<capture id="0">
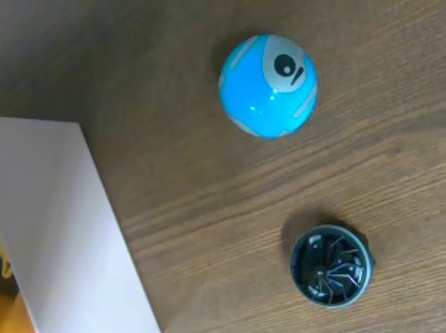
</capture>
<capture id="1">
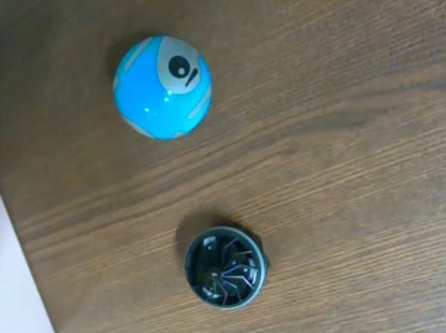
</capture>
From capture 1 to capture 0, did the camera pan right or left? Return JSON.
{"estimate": "left"}
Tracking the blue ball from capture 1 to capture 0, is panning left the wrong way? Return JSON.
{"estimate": "yes"}
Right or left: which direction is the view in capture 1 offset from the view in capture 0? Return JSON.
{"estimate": "right"}
